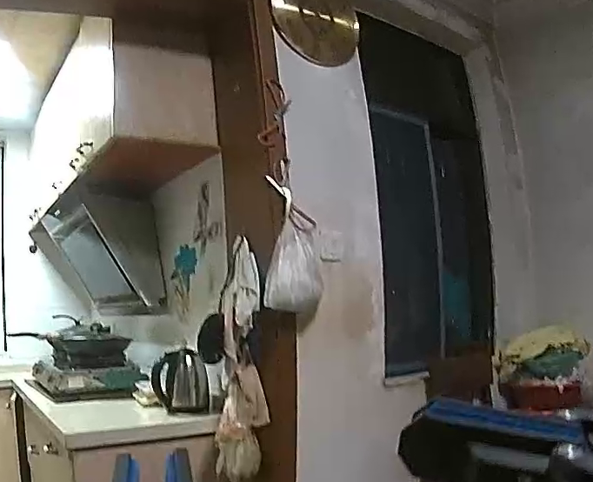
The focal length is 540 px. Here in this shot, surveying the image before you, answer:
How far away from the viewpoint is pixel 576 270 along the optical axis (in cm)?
207.4

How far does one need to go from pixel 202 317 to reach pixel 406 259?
758mm

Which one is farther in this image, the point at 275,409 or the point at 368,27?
the point at 368,27

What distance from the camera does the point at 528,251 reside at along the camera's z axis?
2251 mm

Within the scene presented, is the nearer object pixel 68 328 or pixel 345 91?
pixel 345 91

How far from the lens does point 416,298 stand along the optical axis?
6.194ft

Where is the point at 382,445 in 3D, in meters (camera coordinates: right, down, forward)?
(0.297, 0.631, 1.611)

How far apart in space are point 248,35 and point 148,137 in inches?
17.53

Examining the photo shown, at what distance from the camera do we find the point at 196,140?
168.4 cm

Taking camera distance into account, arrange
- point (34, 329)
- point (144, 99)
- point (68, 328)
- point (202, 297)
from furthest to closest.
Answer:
point (34, 329), point (68, 328), point (202, 297), point (144, 99)

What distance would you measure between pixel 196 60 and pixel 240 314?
875 mm

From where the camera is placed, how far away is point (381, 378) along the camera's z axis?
163.0 cm

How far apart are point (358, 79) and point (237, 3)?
46.6 centimetres

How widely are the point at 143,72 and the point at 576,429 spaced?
1.680m

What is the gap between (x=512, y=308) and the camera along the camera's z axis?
7.309ft

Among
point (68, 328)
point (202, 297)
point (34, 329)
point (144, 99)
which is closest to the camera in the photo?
point (144, 99)

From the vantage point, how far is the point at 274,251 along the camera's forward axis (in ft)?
4.733

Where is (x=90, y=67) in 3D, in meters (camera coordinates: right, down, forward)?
(-0.701, -0.657, 1.776)

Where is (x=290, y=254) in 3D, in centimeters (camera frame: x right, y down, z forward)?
(-1.5, 3.5, 141.6)

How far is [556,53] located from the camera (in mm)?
2097

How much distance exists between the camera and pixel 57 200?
86.26 inches

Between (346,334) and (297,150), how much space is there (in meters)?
0.546
